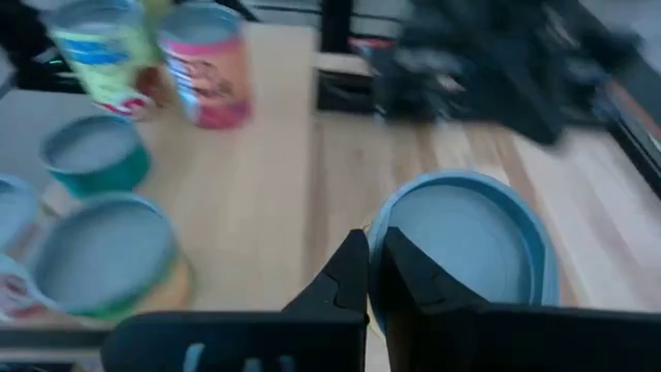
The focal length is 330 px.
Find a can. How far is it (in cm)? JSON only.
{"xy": [200, 35], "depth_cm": 26.3}
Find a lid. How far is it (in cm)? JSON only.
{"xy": [93, 144], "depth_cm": 24.7}
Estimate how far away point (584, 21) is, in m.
0.221
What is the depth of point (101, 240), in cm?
17.5
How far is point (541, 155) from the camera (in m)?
0.512
